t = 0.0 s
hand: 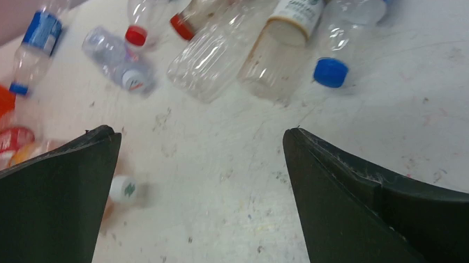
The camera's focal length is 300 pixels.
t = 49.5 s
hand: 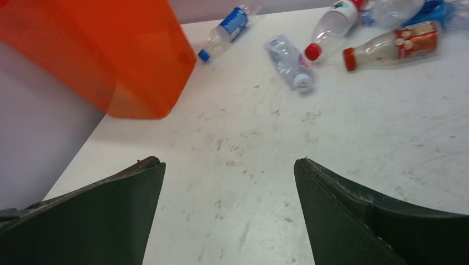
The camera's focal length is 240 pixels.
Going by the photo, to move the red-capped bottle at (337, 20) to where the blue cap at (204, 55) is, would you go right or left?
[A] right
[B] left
B

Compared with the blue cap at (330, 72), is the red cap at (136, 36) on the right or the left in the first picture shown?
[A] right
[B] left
B

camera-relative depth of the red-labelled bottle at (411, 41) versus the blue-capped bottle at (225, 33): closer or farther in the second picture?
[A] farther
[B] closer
B

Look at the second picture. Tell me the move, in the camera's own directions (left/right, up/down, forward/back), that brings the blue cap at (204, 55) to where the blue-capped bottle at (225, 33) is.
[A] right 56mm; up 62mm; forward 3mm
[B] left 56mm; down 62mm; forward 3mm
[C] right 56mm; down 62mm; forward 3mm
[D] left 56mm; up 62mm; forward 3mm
A

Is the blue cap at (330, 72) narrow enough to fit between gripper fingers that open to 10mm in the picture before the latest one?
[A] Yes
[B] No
B

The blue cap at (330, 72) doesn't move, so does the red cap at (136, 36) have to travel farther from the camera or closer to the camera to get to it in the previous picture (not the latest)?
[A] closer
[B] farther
A

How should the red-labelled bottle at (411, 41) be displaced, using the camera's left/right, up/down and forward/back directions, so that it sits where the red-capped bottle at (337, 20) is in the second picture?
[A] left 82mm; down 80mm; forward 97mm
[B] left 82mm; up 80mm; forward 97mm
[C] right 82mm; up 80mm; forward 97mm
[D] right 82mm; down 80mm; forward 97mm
B

